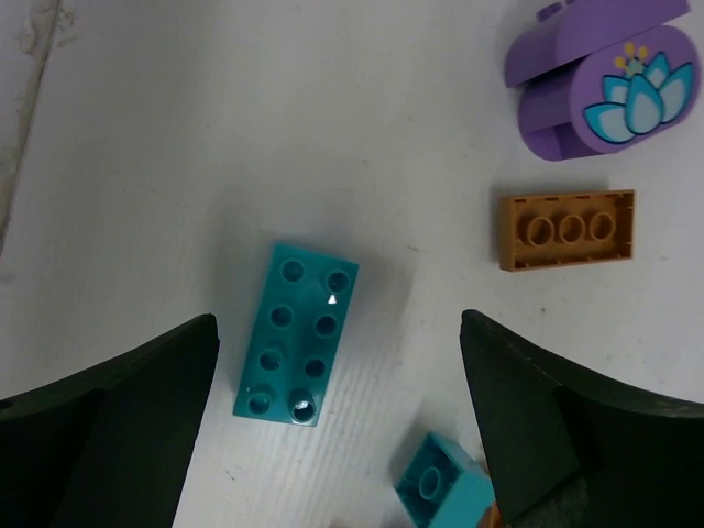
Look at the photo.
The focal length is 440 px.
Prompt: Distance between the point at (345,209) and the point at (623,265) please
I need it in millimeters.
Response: 142 mm

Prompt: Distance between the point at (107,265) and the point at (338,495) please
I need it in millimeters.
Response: 134 mm

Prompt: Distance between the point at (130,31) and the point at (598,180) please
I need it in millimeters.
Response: 201 mm

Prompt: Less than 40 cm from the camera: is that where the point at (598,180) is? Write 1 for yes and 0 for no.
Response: 1

